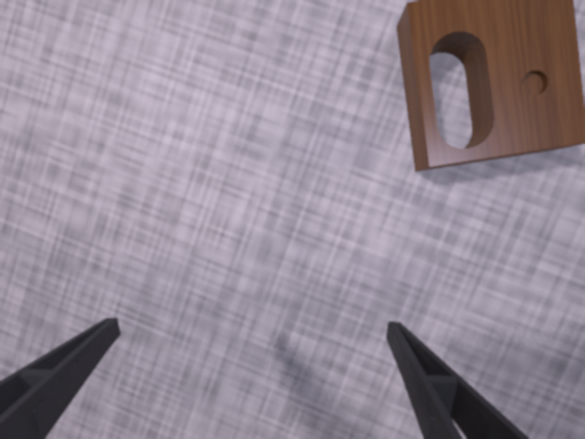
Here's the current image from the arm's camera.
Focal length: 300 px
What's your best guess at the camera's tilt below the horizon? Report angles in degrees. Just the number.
84
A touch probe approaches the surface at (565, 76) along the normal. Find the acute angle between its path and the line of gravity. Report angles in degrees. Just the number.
0
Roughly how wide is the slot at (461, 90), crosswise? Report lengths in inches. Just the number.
1.1
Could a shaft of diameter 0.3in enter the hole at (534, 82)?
Yep.
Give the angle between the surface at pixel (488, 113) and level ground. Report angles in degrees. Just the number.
88
